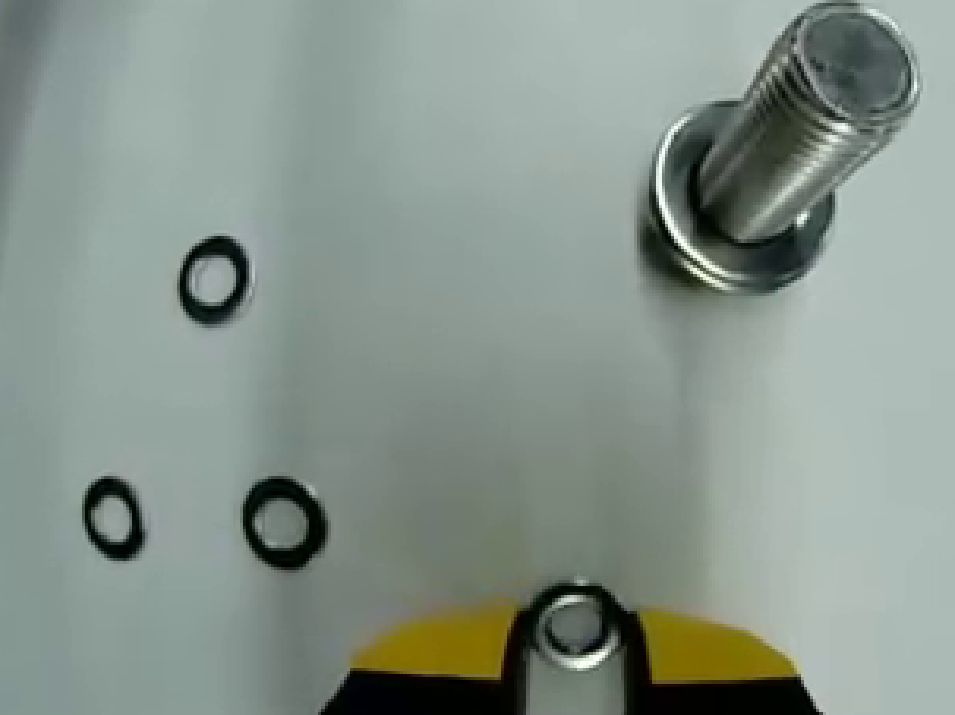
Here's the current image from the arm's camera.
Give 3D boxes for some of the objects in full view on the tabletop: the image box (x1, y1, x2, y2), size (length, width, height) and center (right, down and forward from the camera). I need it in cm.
silver metal bolt: [649, 0, 920, 293], [3.5, 2.7, 6.6], [4.3, -2.8, 9.5] cm

